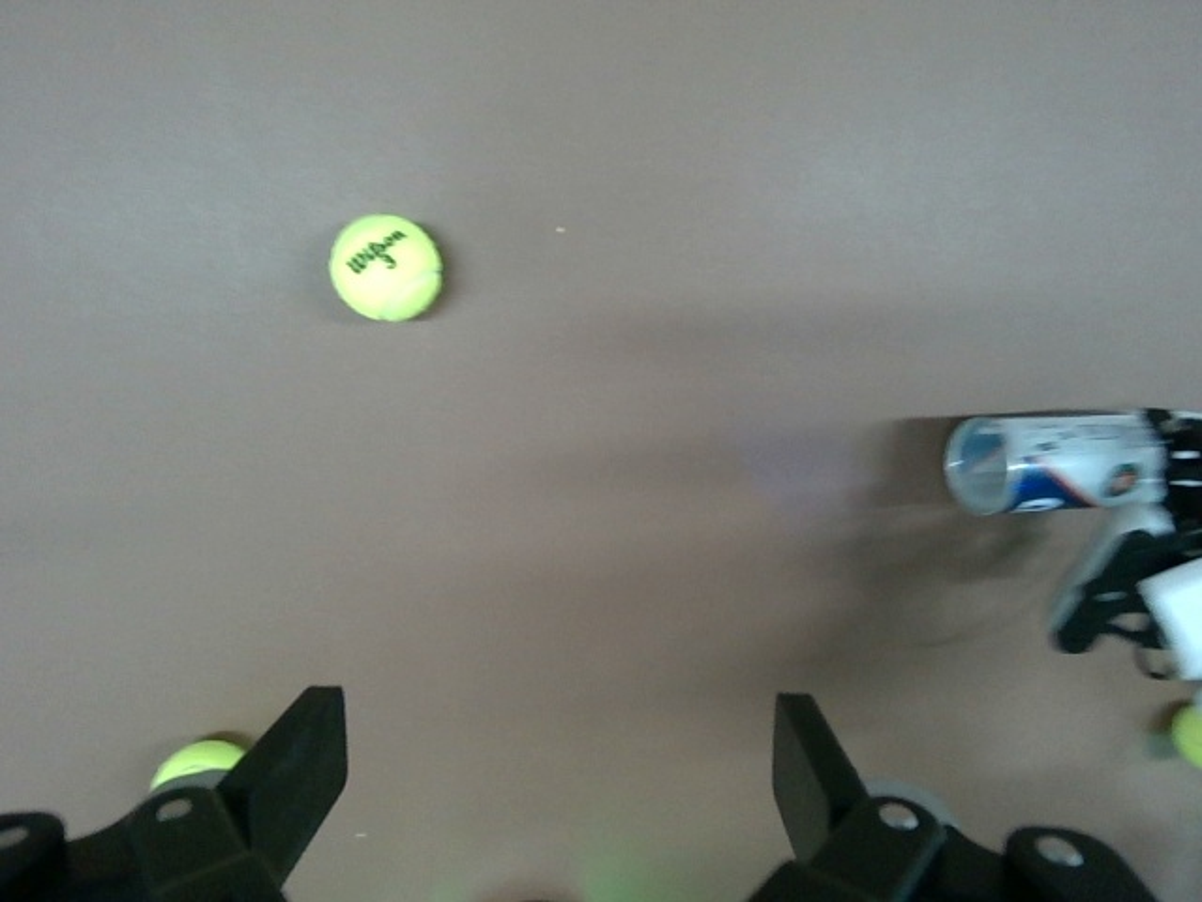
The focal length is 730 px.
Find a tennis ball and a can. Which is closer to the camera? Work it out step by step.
Tennis ball: at (385, 264), depth ≈ 45.1 cm
Can: at (1020, 465), depth ≈ 51.8 cm
Comparison: 45.1 < 51.8
Closer to the camera: tennis ball
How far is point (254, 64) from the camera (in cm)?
46.7
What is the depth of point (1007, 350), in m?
0.599
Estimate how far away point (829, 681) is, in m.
0.654
